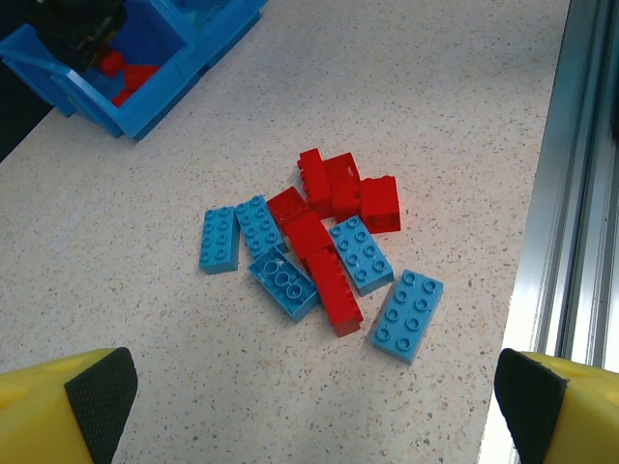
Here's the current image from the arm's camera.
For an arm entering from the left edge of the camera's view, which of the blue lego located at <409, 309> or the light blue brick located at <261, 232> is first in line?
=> the light blue brick
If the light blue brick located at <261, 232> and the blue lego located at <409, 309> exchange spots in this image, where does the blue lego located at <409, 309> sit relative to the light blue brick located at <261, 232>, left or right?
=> left
